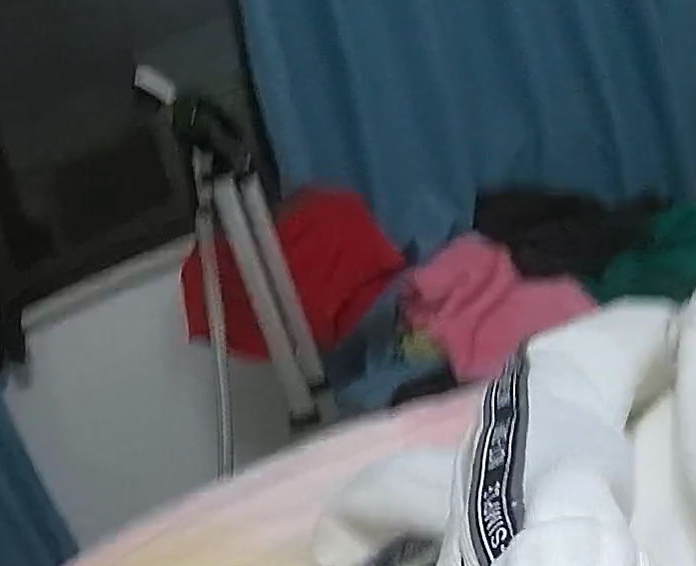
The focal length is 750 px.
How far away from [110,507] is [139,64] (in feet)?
3.729

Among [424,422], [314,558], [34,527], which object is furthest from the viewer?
[34,527]

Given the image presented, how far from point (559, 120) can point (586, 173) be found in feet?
0.500

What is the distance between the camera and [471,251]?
161.4 cm

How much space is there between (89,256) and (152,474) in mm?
580

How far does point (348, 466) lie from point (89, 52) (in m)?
1.679

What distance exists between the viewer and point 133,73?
1867 millimetres

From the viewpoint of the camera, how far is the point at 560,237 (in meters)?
1.498

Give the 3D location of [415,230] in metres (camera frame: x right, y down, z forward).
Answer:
(0.152, -0.123, 1.731)

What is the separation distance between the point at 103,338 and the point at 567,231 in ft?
3.679

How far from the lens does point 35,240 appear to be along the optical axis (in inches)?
74.15

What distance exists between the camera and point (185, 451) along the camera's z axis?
1.833m

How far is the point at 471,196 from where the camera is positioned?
177.1 cm

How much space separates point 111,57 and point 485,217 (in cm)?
105.4

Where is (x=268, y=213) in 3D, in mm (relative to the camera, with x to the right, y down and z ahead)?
(-152, -135, 1424)

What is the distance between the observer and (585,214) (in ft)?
5.028

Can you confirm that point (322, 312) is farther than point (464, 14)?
No

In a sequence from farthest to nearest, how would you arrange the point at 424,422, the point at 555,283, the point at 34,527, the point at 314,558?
1. the point at 34,527
2. the point at 555,283
3. the point at 424,422
4. the point at 314,558

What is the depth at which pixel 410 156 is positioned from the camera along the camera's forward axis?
1.772 metres

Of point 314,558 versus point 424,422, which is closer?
point 314,558

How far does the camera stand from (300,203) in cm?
145.8

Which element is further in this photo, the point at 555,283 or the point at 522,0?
the point at 522,0

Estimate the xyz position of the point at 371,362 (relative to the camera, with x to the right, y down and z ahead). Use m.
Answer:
(0.051, 0.168, 1.581)
